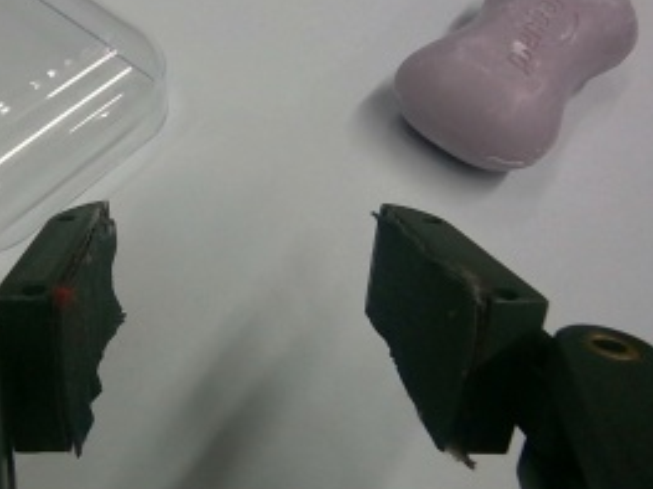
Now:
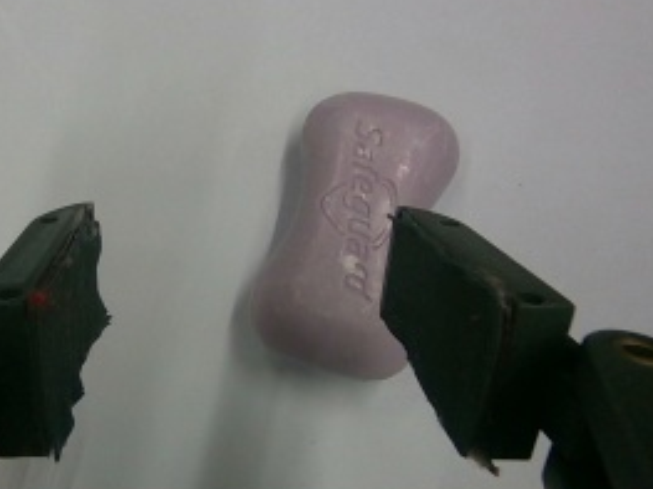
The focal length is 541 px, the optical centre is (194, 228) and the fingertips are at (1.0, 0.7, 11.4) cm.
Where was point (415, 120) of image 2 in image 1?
out of view
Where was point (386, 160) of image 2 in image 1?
out of view
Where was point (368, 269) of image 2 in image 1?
[531, 55]
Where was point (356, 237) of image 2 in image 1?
[529, 34]
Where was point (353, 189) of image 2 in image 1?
[538, 6]
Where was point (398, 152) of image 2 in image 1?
out of view
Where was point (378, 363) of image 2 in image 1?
[516, 146]
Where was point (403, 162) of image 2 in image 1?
[591, 6]
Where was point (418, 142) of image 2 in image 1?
[609, 0]
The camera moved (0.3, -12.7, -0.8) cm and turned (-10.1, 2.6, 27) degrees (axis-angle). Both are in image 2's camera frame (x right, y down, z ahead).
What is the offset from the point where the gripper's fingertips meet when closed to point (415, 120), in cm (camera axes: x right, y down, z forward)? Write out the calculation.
Same point in image 1: out of view, so can't triangulate
Depth by eye ≈ 16.9 cm
Right of the camera = (x - centre x) * depth / focal length = (415 - 194) * 16.9 / 541 = 6.9 cm
Down from the camera = (y - centre y) * depth / focal length = (120 - 228) * 16.9 / 541 = -3.4 cm
Offset = (right, down, depth) - fingertips = (6.9, -3.4, 16.9) - (1.0, 0.7, 11.4) = (5.9, -4.1, 5.5) cm
If I closed now, would that point be between the fingertips? no
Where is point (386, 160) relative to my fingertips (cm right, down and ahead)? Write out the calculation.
Same point in image 1: out of view, so can't triangulate
Depth by eye ≈ 16.5 cm
Right of the camera = (x - centre x) * depth / focal length = (386 - 194) * 16.5 / 541 = 5.9 cm
Down from the camera = (y - centre y) * depth / focal length = (160 - 228) * 16.5 / 541 = -2.1 cm
Offset = (right, down, depth) - fingertips = (5.9, -2.1, 16.5) - (1.0, 0.7, 11.4) = (4.9, -2.8, 5.1) cm
If I closed now, would that point be between the fingertips? no
